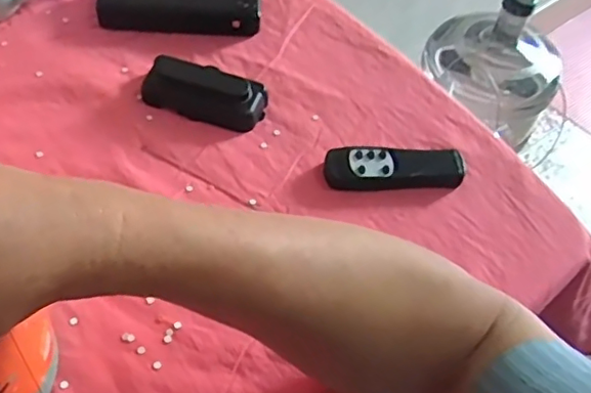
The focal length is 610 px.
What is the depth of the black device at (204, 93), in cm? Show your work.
Opposite edges: (144, 77), (265, 110)
True size parallel to the image plane: about 11.0 cm
Apparent size = sqrt((265 - 144)^2 + (110 - 77)^2) = 125 px
Depth = focal length * true size / apparent size = 610 * 11.0 / 125 = 53.7 cm
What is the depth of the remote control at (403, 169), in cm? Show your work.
Opposite edges: (323, 169), (465, 169)
True size parallel to the image plane: about 11.8 cm
Apparent size = 465 - 323 = 142 px
Depth = focal length * true size / apparent size = 610 * 11.8 / 142 = 50.7 cm
